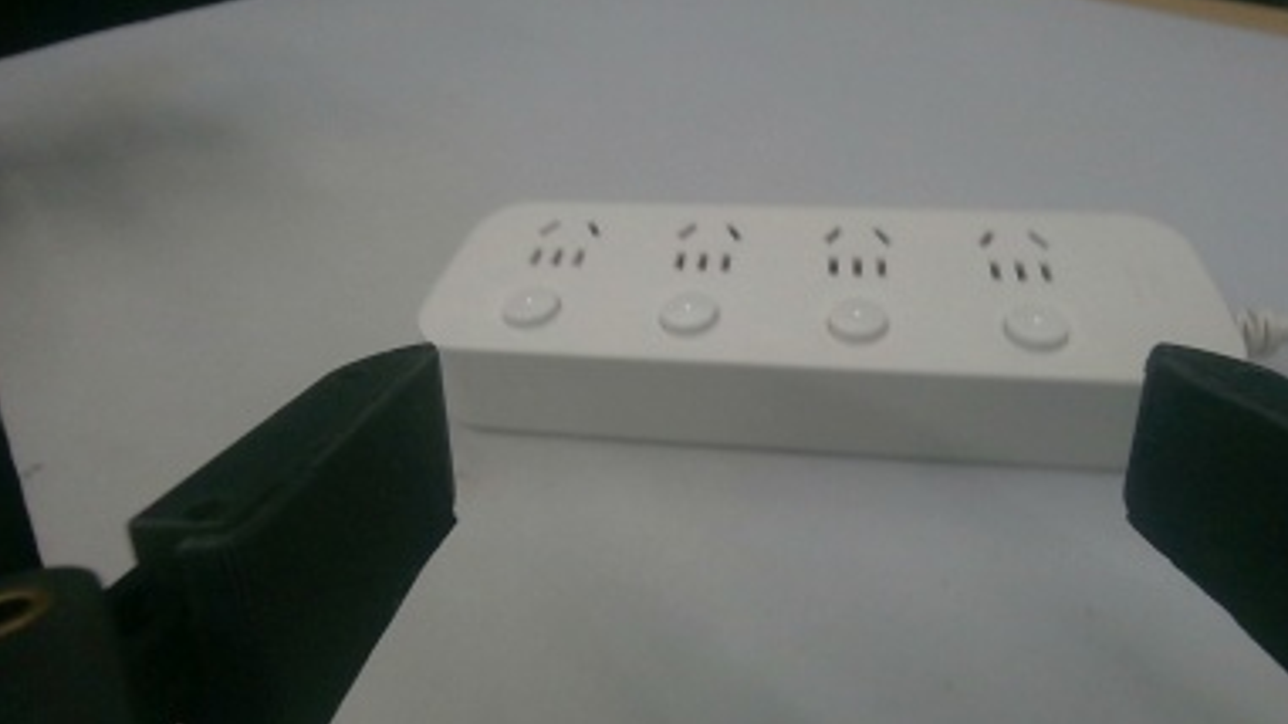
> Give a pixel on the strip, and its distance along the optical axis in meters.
[823, 333], 0.180 m
